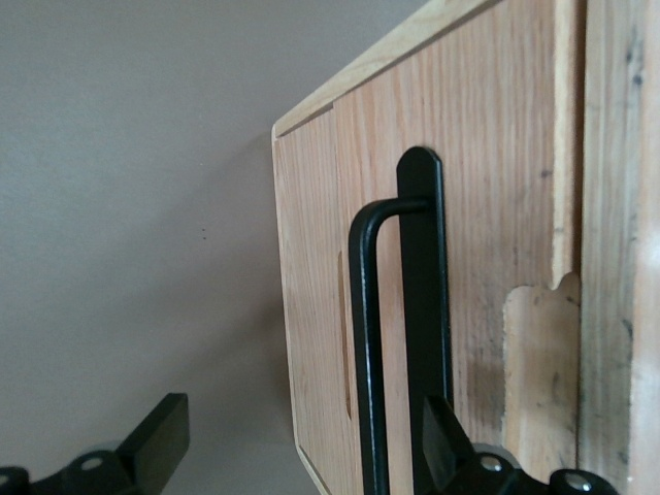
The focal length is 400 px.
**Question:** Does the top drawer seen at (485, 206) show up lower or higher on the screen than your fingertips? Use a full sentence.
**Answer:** In the picture, the top drawer seen at (485, 206) appears higher than the fingertips.

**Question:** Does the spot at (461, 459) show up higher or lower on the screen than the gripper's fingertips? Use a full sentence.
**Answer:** The spot at (461, 459) is lower in the photo.

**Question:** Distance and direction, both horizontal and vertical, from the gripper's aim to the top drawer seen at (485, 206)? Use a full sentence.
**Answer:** Before approaching the top drawer seen at (485, 206), the arm must first move 6.2 centimetres to the right and 7.2 centimetres up.

